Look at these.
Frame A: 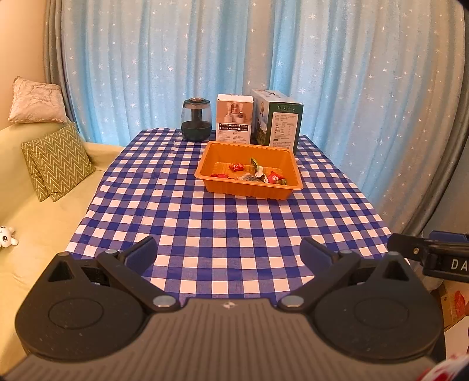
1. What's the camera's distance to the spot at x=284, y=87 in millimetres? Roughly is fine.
970mm
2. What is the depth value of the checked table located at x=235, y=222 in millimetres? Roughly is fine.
497mm
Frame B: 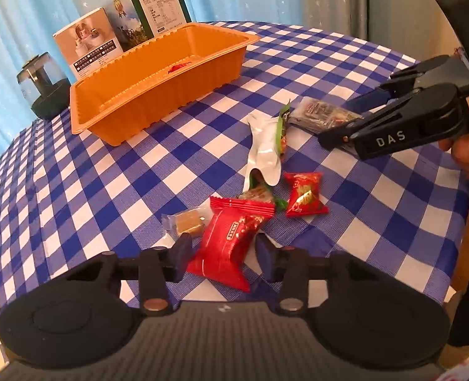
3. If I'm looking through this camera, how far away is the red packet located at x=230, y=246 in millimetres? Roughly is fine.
140mm
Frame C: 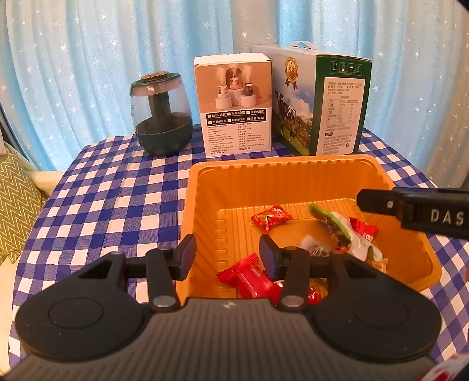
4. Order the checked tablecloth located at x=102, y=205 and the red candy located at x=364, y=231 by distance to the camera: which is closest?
the red candy
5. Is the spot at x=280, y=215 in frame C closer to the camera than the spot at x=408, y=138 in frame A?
yes
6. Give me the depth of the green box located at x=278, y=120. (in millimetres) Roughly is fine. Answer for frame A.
709mm
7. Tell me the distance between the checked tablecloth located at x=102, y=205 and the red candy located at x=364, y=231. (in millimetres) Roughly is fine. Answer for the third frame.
400mm
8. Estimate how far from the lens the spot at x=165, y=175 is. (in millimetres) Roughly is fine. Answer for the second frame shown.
232mm
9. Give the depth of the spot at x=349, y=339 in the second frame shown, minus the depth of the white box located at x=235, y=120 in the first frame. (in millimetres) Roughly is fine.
-743mm
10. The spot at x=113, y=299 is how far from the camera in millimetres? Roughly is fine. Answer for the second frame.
57mm
